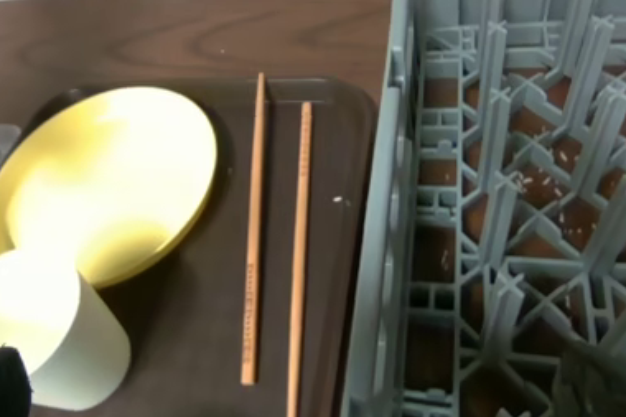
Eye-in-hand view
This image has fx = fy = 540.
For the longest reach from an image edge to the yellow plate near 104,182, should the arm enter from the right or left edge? right
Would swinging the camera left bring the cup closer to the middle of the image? yes
